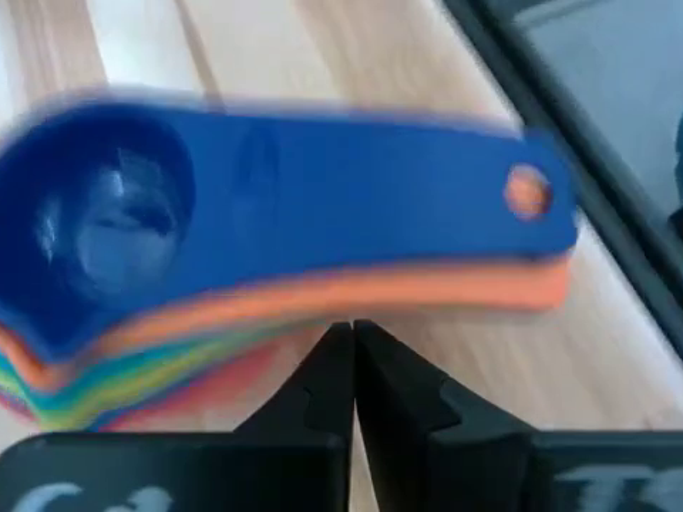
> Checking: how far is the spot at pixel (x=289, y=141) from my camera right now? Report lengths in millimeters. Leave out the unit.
94
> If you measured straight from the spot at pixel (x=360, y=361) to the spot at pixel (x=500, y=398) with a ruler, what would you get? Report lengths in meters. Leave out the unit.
0.068
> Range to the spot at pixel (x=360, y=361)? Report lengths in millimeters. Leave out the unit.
88
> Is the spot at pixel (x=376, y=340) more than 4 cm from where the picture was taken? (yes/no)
yes
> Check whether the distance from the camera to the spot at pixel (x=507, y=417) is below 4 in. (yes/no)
yes
